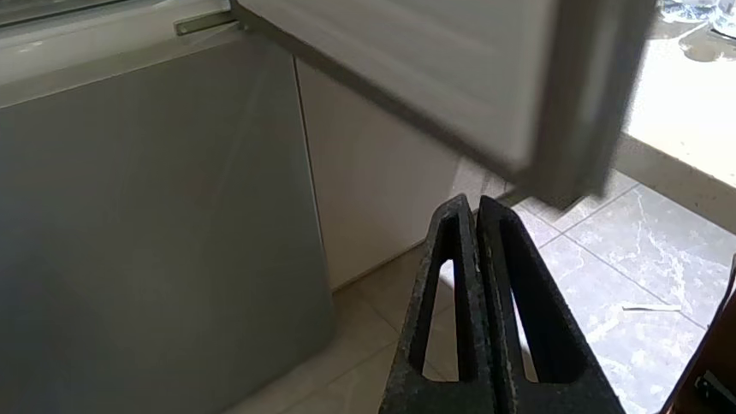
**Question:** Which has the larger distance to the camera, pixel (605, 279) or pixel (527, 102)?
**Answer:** Pixel (605, 279).

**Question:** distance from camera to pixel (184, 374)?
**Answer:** Approx. 42.4in.

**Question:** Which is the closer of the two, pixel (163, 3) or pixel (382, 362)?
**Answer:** Pixel (163, 3).

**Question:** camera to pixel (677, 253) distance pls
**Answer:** Approx. 58.3in.

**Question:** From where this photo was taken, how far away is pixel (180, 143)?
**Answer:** Approx. 32.8in.

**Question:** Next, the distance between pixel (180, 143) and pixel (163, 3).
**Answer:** Approx. 7.4in.

